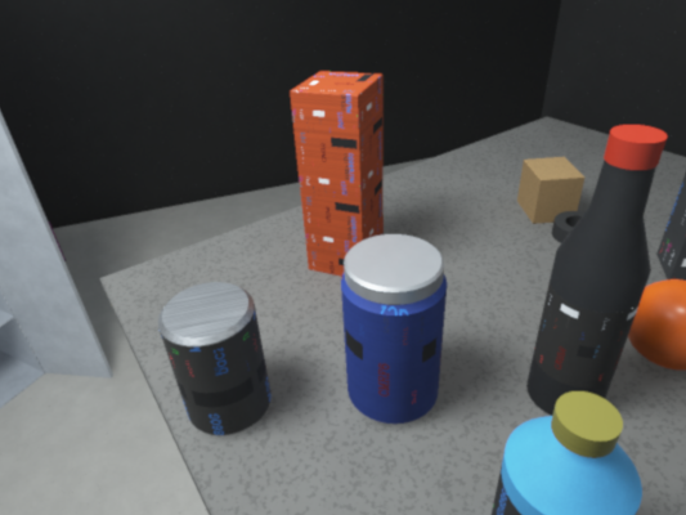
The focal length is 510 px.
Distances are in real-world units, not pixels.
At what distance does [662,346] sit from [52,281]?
1571 mm

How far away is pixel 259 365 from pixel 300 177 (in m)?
0.219

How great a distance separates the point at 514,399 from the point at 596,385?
69 millimetres

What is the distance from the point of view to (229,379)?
0.388m

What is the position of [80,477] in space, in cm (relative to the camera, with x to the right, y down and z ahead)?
(-75.1, 62.7, 143.9)

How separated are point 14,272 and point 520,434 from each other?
164.1 cm

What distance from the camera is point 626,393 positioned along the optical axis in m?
0.446

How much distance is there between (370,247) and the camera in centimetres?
39.1

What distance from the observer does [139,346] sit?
51.7 cm

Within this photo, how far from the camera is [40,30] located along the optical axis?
7.114 ft

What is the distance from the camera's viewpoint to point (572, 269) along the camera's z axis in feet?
1.180

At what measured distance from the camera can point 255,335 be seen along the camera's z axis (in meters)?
0.398

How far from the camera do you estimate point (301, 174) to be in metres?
0.543

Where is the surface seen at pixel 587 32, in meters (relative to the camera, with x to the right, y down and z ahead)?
(0.403, -0.371, 0.870)

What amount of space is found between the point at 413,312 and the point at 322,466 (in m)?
0.146

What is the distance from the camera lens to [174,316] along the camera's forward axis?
38.5cm

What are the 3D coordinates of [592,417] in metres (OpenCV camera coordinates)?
(0.121, 0.078, 0.256)

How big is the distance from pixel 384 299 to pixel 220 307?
128 mm
